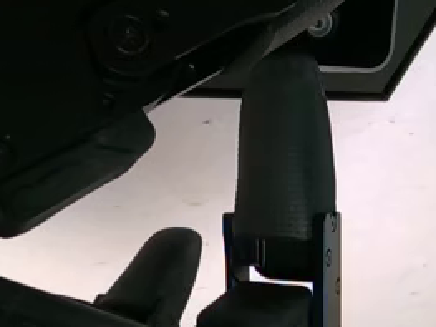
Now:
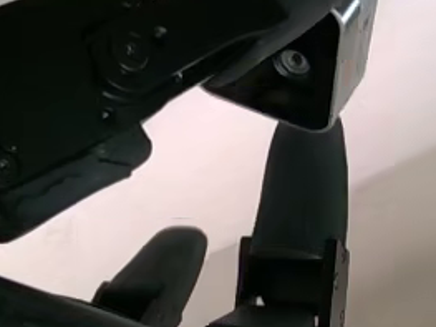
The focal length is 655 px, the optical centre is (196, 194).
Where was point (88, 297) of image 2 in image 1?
out of view
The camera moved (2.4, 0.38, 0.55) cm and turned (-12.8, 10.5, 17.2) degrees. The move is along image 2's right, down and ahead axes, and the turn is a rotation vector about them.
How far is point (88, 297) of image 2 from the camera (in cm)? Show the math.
Same point in image 1: out of view, so can't triangulate
Depth by eye ≈ 64.9 cm
